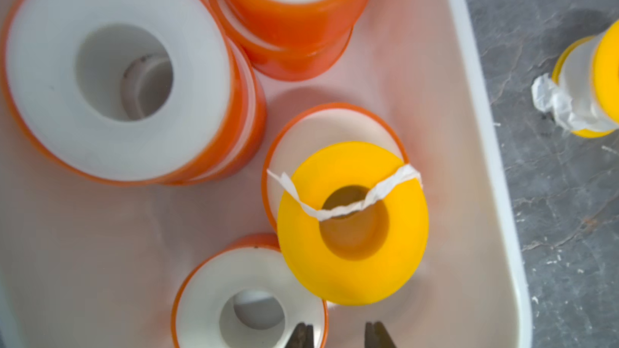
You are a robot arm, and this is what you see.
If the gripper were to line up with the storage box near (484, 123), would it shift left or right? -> Right
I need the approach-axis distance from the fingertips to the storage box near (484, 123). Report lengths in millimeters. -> About 23 mm
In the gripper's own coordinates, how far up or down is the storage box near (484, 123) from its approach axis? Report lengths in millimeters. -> Up by 67 mm
